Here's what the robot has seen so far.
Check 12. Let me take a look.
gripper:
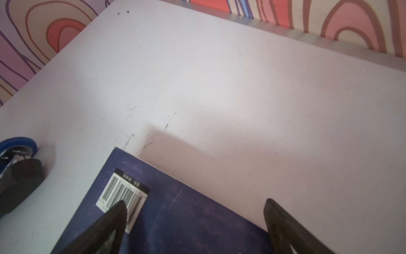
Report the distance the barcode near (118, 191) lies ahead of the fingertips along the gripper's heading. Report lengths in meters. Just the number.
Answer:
0.013
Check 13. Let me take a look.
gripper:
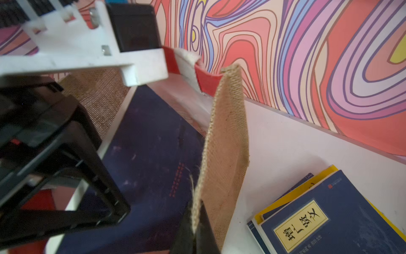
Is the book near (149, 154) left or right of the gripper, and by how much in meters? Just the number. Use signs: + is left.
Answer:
0.058
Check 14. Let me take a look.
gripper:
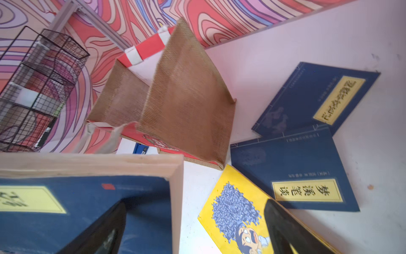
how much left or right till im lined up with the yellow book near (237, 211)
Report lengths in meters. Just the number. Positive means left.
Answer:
-0.083
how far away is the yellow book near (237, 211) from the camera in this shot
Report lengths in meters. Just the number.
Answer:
0.287
